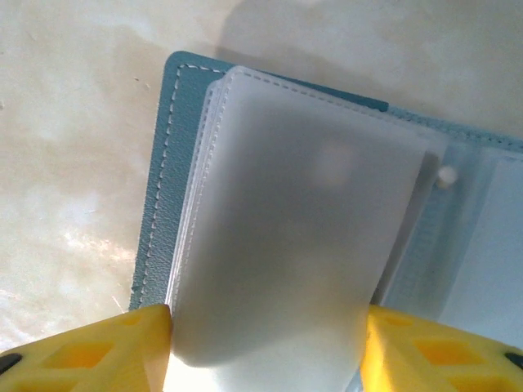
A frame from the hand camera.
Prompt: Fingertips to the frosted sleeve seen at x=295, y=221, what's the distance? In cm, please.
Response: 3.2cm

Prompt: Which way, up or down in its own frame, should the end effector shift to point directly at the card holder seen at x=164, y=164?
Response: up

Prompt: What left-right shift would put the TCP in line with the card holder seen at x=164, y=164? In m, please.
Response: 0.027m left

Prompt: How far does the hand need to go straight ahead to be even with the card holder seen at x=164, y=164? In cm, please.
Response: 1.3cm

